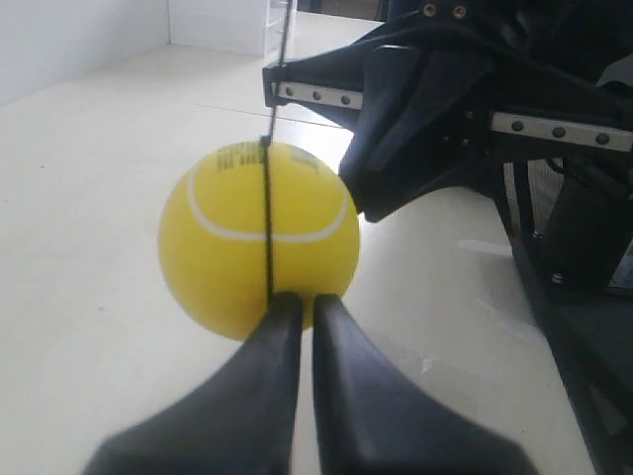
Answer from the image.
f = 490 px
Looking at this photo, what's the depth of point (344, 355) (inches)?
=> 3.4 inches
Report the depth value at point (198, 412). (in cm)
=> 6.5 centimeters
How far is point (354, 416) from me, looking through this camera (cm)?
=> 6.5 centimeters
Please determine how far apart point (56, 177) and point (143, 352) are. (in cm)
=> 28.6 centimeters
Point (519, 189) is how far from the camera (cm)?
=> 52.3 centimeters
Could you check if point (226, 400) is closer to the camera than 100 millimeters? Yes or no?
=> yes
